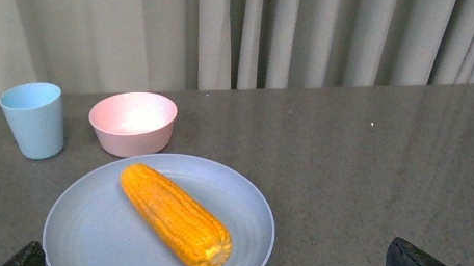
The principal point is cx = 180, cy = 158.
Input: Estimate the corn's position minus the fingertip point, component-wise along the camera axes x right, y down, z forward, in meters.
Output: (-0.005, 0.037, 0.279)
